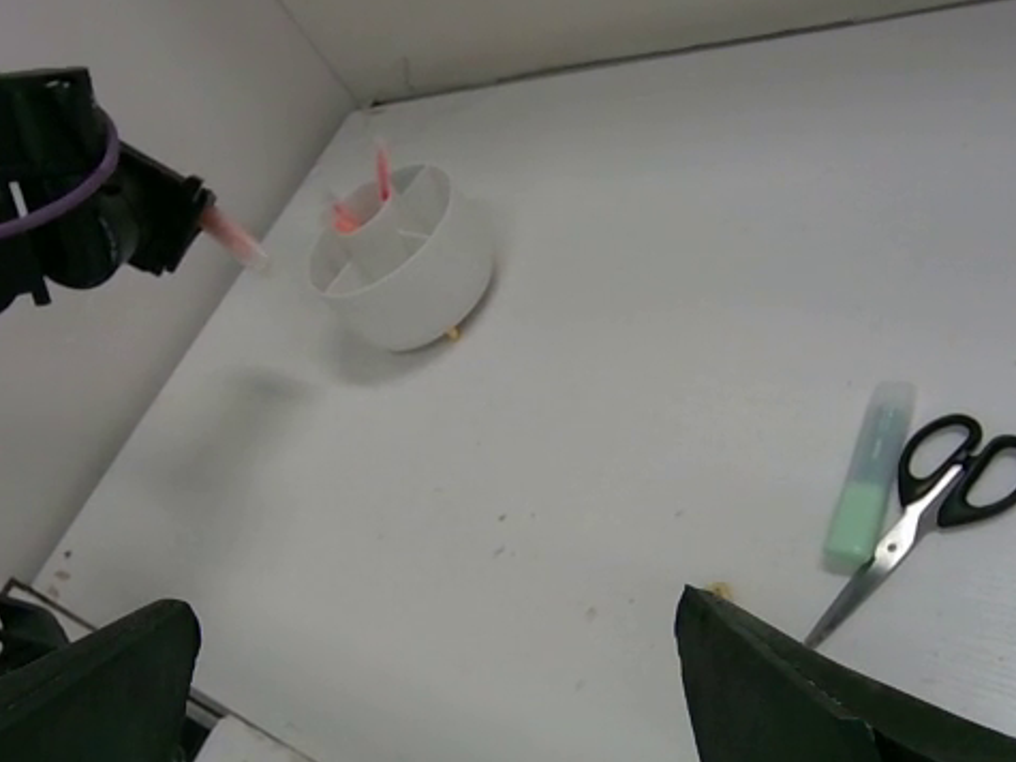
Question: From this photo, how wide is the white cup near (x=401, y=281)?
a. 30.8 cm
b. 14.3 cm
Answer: b. 14.3 cm

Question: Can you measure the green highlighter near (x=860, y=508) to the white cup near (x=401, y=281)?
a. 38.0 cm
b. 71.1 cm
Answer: a. 38.0 cm

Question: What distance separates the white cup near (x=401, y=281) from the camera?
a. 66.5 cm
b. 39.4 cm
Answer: a. 66.5 cm

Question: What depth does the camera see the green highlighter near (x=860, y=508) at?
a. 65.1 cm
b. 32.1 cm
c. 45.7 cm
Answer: c. 45.7 cm

